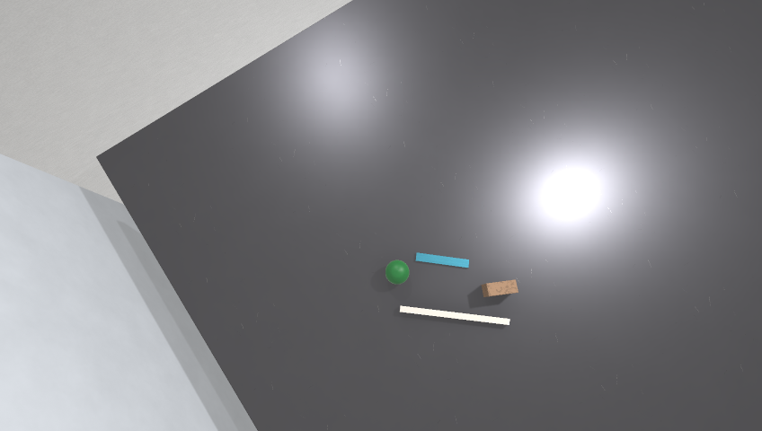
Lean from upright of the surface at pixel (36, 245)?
Around 0°.
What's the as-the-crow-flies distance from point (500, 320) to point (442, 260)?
Around 0.142 meters.
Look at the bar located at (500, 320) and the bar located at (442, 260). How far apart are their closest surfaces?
Around 0.081 meters.
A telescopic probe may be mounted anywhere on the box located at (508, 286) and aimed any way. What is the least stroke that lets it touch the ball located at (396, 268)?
Around 0.132 meters.
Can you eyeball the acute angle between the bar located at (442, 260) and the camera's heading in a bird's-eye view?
Around 80°.
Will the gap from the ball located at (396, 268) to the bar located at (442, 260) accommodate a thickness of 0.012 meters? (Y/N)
Y.
